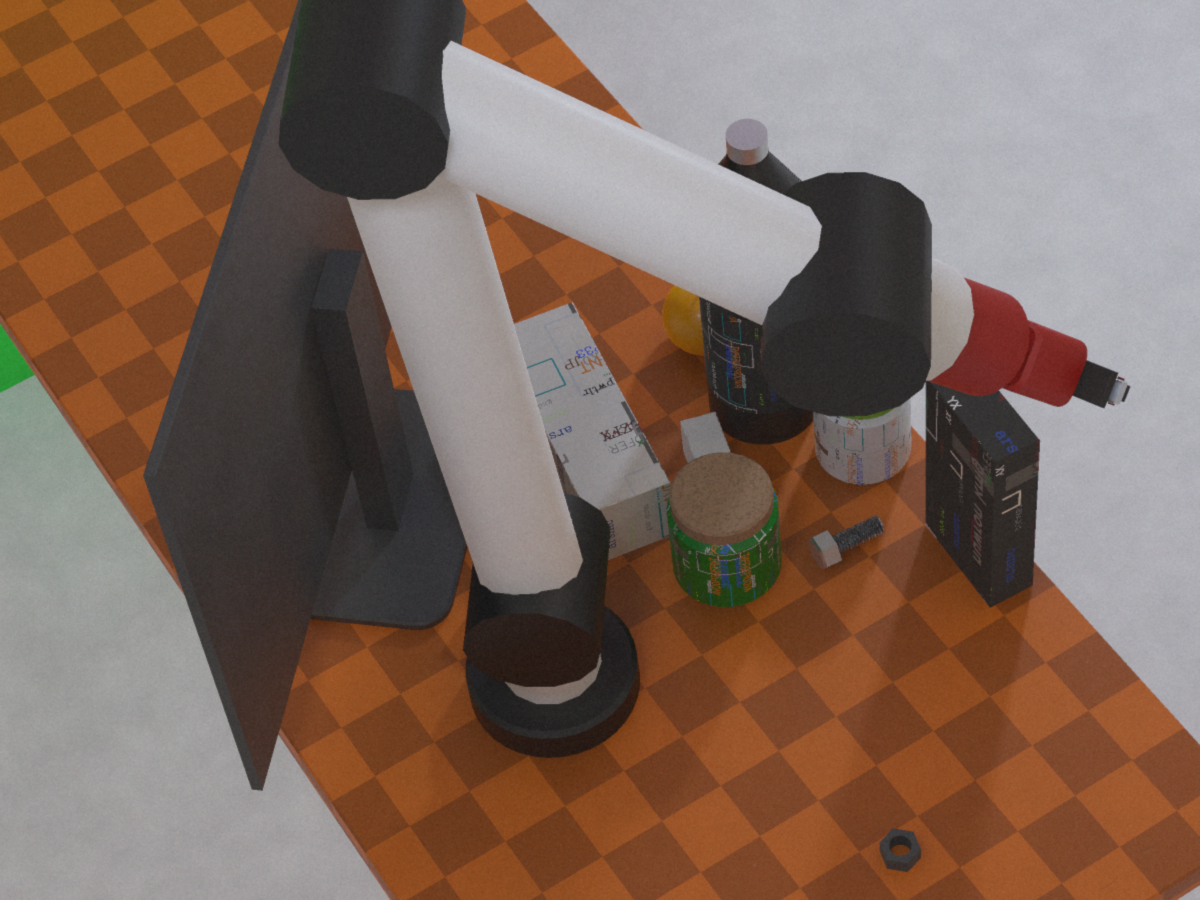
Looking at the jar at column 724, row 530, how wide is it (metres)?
about 0.08 meters
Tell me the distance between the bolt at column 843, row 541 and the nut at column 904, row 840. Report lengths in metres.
about 0.25 meters
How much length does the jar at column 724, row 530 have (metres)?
about 0.12 meters
